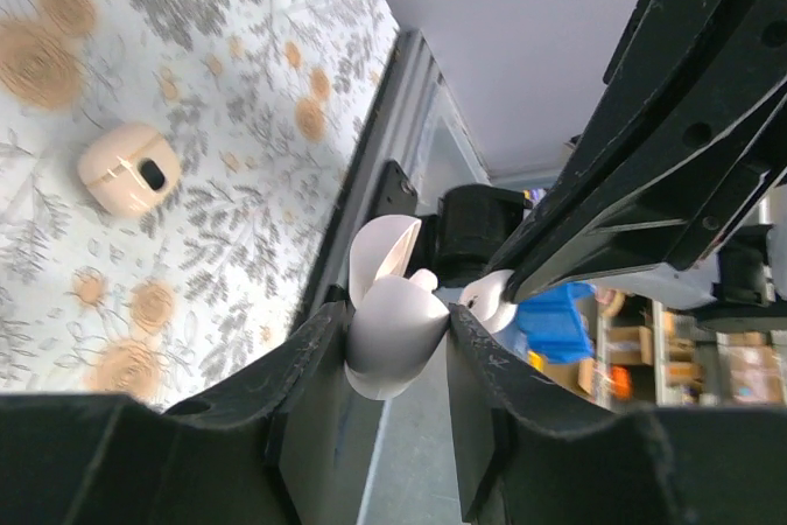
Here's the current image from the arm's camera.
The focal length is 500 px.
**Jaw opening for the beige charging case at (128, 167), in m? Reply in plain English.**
The span of the beige charging case at (128, 167) from edge to edge is 0.05 metres.

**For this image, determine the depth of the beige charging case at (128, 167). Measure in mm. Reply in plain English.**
Looking through the camera, the beige charging case at (128, 167) is about 269 millimetres away.

